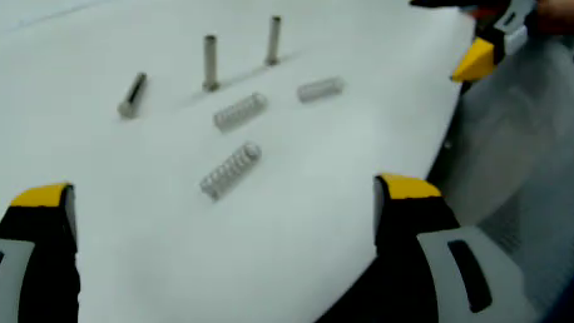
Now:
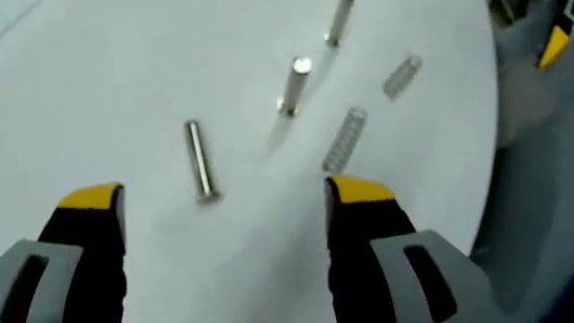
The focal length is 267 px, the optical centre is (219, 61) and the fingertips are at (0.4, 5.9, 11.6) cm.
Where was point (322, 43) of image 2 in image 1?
[261, 60]
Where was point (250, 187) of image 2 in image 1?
[162, 118]
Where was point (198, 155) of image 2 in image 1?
[132, 87]
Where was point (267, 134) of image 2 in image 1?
[189, 95]
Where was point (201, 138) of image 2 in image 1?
[142, 82]
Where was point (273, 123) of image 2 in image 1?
[197, 91]
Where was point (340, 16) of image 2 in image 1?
[273, 36]
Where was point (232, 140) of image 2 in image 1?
[165, 92]
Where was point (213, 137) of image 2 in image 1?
[153, 87]
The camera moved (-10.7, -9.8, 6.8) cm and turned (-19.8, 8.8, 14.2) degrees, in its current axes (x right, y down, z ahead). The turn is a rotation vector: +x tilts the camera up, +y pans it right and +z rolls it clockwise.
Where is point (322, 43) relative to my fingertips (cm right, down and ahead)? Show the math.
Match in image 1: (261, 60)
Lens distortion: small
Without the rotation = (261, 60) rotated by (19.8, -8.8, -14.2) degrees = (208, -41)
Shift in x = 208 - 322 = -114 px
Pixels from centre = 208 - 219 = -11 px
Depth = (focal length * move right - pixels from centre * move ahead) / shift = (267 * (-10.7) - (-11) * 6.8) / (-114) = (-2856.9 - (-74.8)) / (-114) = -2782.1 / (-114) = 24.4 cm
Right of the camera ≈ 10.0 cm
Down from the camera ≈ -1.8 cm
Offset = (right, down, depth) - fingertips = (10.0, -1.8, 24.4) - (0.4, 5.9, 11.6) = (9.6, -7.7, 12.8) cm
Between the fingers? no
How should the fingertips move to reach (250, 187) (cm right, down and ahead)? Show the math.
Match in image 1: (162, 118)
Lens distortion: small
Without the rotation = (162, 118) rotated by (19.8, -8.8, -14.2) degrees = (124, 44)
Shift in y = 44 - 187 = -143 px
Pixels from centre = 44 - 61 = -17 px
Depth = (focal length * move down - pixels from centre * move ahead) / shift = (267 * (-9.8) - (-17) * 6.8) / (-143) = (-2616.6 - (-115.6)) / (-143) = -2501 / (-143) = 17.5 cm
Right of the camera ≈ 2.2 cm
Down from the camera ≈ 9.0 cm
Offset = (right, down, depth) - fingertips = (2.2, 9.0, 17.5) - (0.4, 5.9, 11.6) = (1.8, 3.1, 5.9) cm
Between the fingers? no
